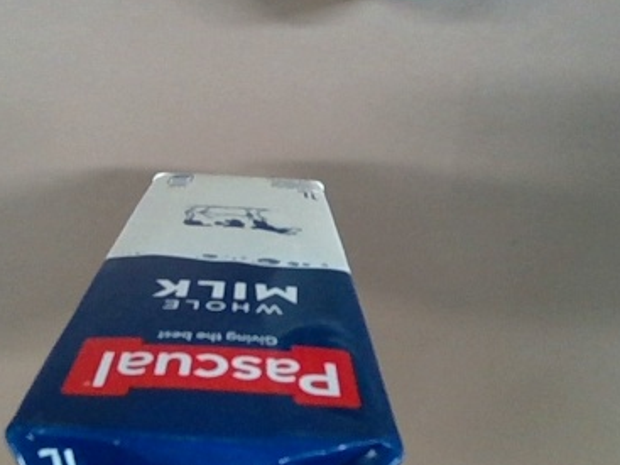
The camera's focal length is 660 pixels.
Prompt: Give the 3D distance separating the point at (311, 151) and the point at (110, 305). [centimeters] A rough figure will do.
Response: 25 cm.

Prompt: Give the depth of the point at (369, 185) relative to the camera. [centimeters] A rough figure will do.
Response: 40 cm.

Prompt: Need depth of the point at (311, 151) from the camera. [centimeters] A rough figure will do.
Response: 39 cm.

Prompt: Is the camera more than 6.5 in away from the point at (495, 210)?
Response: Yes.

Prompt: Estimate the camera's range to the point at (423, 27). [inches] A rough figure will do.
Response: 15 in.

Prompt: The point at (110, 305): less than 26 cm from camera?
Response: Yes.

